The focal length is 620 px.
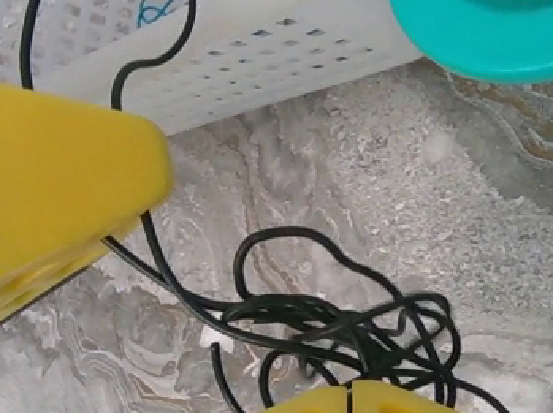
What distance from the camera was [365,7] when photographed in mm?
181

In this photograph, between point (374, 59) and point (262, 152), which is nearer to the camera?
point (374, 59)

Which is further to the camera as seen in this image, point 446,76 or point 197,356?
point 197,356

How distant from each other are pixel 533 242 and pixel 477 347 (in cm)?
3.9

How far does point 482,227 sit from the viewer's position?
20.9 centimetres

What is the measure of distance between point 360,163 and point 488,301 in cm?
7.9

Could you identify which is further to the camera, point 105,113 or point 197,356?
point 197,356

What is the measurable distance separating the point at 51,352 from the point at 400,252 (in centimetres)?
22.3

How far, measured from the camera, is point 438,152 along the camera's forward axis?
228 mm

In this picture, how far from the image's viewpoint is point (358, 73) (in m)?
0.24

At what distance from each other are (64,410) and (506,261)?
247mm

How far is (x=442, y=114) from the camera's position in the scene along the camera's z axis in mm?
231

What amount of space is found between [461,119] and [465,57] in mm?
122

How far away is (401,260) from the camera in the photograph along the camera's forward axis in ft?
0.74

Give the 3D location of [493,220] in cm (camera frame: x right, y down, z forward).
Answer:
(7.5, 0.5, 20.7)

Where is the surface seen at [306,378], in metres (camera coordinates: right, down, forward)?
(0.012, 0.066, 0.241)

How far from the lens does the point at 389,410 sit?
82 millimetres

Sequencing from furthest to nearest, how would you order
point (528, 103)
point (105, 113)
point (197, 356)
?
point (197, 356), point (528, 103), point (105, 113)

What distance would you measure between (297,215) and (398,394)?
0.594ft

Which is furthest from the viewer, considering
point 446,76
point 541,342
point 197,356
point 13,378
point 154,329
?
point 13,378

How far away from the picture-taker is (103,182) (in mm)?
107

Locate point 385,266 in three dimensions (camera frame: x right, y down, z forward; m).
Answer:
(0.041, 0.023, 0.231)

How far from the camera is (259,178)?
28.7 cm
